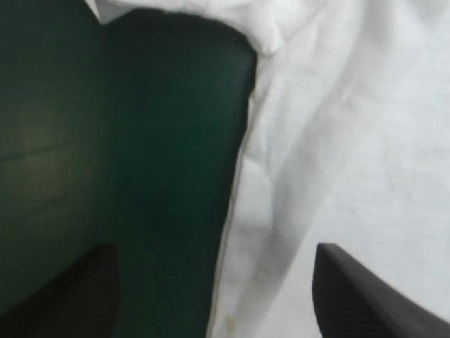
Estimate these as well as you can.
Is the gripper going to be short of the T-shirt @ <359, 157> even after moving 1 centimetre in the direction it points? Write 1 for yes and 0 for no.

1

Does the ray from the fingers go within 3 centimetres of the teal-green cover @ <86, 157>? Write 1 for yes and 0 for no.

0

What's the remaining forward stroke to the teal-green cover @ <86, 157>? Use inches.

1.3

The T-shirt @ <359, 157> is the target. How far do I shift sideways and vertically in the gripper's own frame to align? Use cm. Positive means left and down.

-5.2, -2.5

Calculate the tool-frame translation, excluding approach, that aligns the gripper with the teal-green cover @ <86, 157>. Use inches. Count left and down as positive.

1.9, -1.0

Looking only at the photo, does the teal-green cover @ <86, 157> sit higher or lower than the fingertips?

higher

